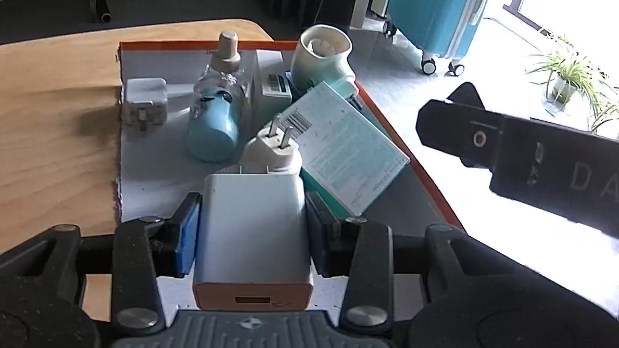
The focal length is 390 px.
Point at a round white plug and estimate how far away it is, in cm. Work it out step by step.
Position in the image: (274, 151)
Endpoints: (244, 148), (298, 150)
Span in pixels = √((298 − 244)² + (150 − 148)²) = 54 px
Actual span ≈ 3.8 cm
Depth = focal length × actual span / span in pixels = 390 × 3.8 / 54 = 27.4 cm
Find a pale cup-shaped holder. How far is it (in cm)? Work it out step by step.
Position in the image: (321, 60)
Endpoints: (292, 61), (348, 62)
Span in pixels = √((348 − 292)² + (62 − 61)²) = 56 px
Actual span ≈ 5.1 cm
Depth = focal length × actual span / span in pixels = 390 × 5.1 / 56 = 35.5 cm
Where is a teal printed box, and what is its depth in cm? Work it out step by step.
Position in the image: (350, 148)
Endpoints: (291, 105), (379, 195)
Span in pixels = √((379 − 291)² + (195 − 105)²) = 126 px
Actual span ≈ 9.8 cm
Depth = focal length × actual span / span in pixels = 390 × 9.8 / 126 = 30.3 cm
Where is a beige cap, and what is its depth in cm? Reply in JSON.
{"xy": [227, 49], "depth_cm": 35.4}
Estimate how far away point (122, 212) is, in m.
0.27
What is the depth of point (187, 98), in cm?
38.7
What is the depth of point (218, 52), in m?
0.36
